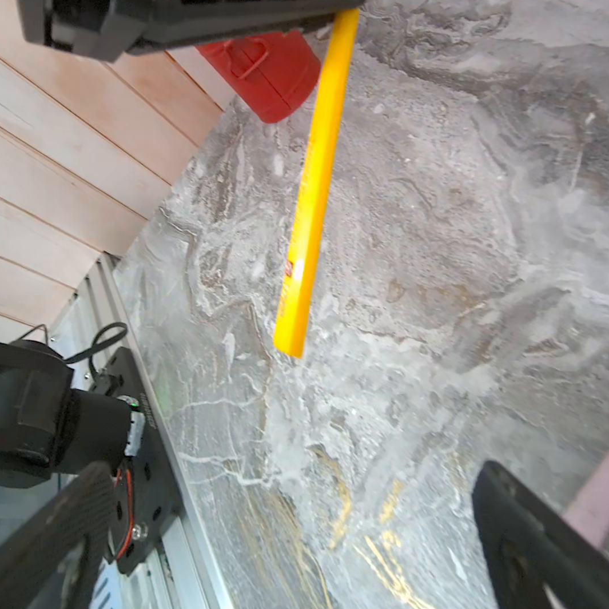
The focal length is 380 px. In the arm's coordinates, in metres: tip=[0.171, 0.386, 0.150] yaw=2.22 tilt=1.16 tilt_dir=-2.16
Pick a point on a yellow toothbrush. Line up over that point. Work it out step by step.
Yellow toothbrush: at (315, 166)
Spot straight below the gripper: (467, 512)
Offset right in the picture ≈ 0.009 m (measured in the arm's xy plane; from this camera angle, the point appears left of the landing spot)
Offset up in the picture ≈ 0.098 m
Picture right, in the arm's axes = (cos(yaw), sin(yaw)) = (cos(2.22), sin(2.22)) = (-0.605, 0.797)
Picture up, in the arm's axes = (-sin(yaw), cos(yaw)) = (-0.797, -0.605)
Move = offset right * picture right + offset up * picture up = 0.009 * (-0.605, 0.797) + 0.098 * (-0.797, -0.605) = (-0.084, -0.052) m
New position = tip + move = (0.171, 0.386) + (-0.084, -0.052) = (0.087, 0.334) m
Length of the move = sqrt((-0.084)^2 + (-0.052)^2) = 0.099 m
Lined up already (within 0.02 m)? 0.099 >= 0.02, so no
